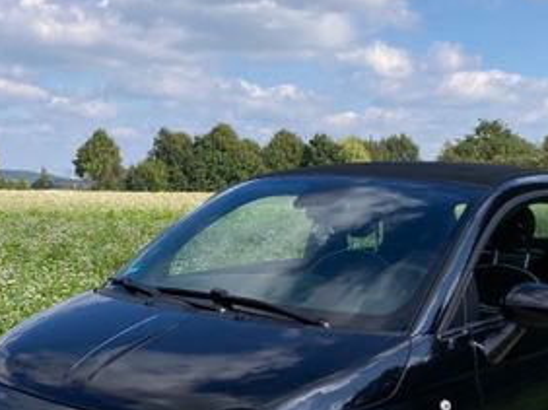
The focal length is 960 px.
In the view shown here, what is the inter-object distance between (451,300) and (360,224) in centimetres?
61

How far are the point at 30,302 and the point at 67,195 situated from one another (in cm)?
4482

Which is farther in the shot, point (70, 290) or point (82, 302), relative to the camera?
point (70, 290)

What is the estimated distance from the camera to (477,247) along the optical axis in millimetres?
3860

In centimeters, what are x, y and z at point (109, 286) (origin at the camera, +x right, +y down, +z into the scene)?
(-73, 36, 420)

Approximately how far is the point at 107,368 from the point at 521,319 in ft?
5.29

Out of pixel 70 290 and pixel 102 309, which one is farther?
pixel 70 290

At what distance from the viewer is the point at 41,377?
3200mm

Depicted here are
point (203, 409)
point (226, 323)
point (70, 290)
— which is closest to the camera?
point (203, 409)

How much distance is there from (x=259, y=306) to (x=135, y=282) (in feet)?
2.47

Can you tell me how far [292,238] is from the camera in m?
4.21

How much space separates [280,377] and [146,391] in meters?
0.43

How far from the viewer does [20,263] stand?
42.2ft

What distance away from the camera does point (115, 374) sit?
3124 millimetres

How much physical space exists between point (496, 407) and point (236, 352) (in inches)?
41.1

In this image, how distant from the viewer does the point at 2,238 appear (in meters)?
18.1

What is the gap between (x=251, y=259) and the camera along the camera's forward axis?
4.46 m

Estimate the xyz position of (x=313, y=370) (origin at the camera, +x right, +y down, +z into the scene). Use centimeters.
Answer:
(13, 54, 312)

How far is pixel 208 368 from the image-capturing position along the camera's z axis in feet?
10.2

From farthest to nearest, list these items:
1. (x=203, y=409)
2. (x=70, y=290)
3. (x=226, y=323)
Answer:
1. (x=70, y=290)
2. (x=226, y=323)
3. (x=203, y=409)

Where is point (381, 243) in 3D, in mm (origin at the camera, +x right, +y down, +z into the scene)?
(427, 160, 3933)

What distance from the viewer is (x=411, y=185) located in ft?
14.1

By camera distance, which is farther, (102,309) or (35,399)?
(102,309)
